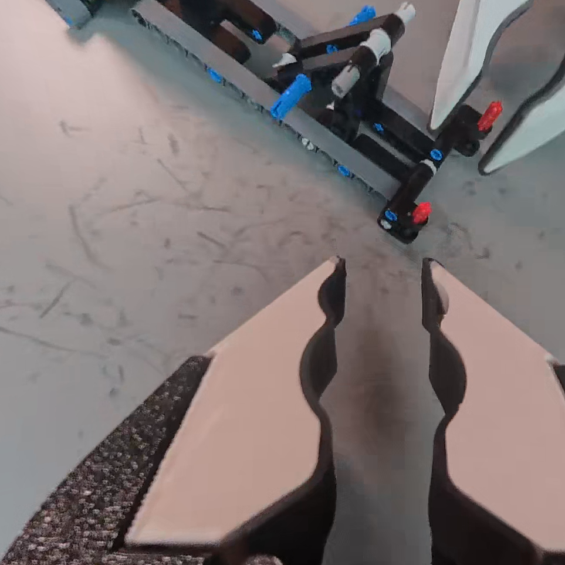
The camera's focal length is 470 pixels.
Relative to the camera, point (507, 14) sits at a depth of 14.1 cm.
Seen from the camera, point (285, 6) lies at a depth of 20.0 cm.
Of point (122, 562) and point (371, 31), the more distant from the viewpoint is point (371, 31).
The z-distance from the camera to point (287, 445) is 7.7 cm.
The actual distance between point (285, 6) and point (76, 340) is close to 14.8 cm.
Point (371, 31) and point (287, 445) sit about 12.7 cm from each other.
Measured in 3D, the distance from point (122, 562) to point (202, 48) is 17.1 cm.
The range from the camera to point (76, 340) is 17.0 cm.
